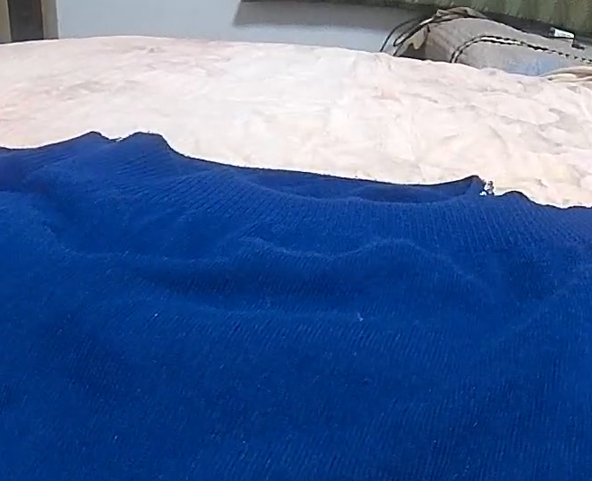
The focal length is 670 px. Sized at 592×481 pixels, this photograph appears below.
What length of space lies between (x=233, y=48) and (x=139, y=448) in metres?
0.583

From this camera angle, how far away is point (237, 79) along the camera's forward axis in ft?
1.840

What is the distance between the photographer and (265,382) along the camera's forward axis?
17.7 cm

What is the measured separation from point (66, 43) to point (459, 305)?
2.247ft

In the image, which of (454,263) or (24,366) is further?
(454,263)

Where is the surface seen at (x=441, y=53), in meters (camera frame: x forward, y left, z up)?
(1.164, -0.262, 0.344)

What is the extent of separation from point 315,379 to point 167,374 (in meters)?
0.041

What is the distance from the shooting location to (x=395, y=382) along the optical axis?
177 mm

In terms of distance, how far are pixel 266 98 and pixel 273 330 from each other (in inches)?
13.13

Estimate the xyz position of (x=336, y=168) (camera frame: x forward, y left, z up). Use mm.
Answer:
(373, -22, 40)

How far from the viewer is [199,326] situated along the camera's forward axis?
0.640 feet

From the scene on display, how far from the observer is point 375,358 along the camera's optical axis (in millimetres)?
185

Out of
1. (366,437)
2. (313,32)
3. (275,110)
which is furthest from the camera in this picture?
(313,32)

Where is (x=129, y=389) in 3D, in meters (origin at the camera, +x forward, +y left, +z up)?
(0.177, 0.046, -0.040)

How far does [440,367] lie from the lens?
18.3 cm

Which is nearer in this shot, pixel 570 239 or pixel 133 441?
pixel 133 441

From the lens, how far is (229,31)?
146.9 cm

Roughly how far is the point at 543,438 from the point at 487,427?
0.016 metres

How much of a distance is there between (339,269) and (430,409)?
2.71 inches

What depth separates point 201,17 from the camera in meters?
1.456

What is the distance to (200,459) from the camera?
0.158 meters

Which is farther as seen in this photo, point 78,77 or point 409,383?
point 78,77

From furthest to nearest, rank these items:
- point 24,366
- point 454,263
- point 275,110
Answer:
point 275,110
point 454,263
point 24,366
